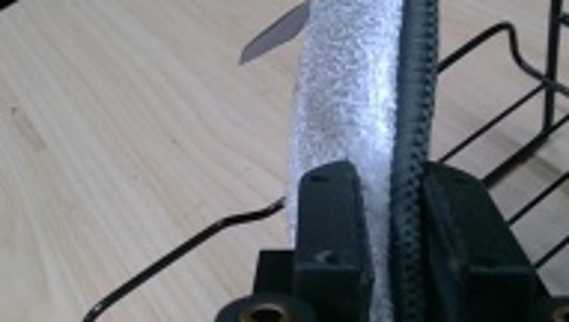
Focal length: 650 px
In camera coordinates, the point at column 457, row 159 has a depth of 27.6 cm.
The camera sees the point at column 397, row 237 at a depth of 8.9 cm.
The point at column 257, row 171 and the point at column 46, row 55 sit about 19.3 cm from each other.
The nearer to the camera, of the point at column 385, row 299 and the point at column 275, row 13, is the point at column 385, row 299.
